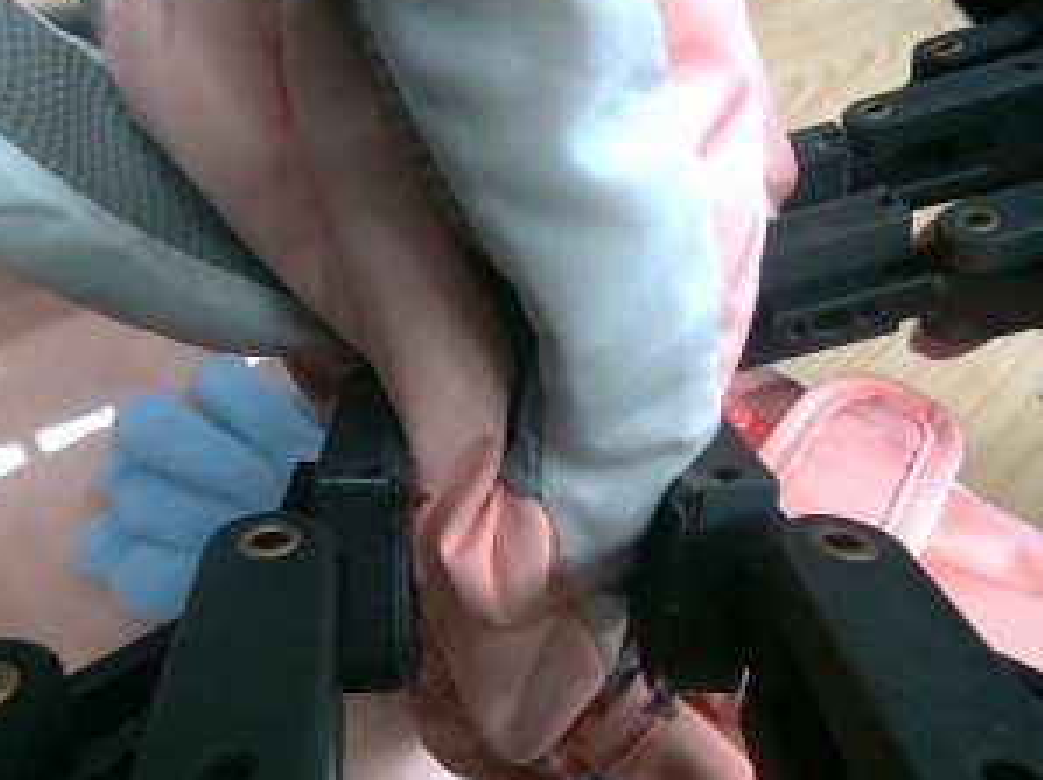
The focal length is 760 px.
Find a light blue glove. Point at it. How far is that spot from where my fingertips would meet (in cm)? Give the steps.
Where the fingertips would meet: pixel (505, 446), depth ≈ 11.4 cm
Light blue glove: pixel (208, 456), depth ≈ 21.0 cm
Forward = object depth - fingertip depth = 21.0 - 11.4 = 9.6 cm
Right of the fingertips ≈ -7.4 cm
Down from the fingertips ≈ 0.9 cm
Total distance = sqrt(forward^2 + right^2 + down^2) = sqrt(9.6^2 + (-7.4)^2 + 0.9^2) = 12.2 cm
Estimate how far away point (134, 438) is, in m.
0.213
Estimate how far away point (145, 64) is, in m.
0.085
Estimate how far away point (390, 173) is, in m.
0.076
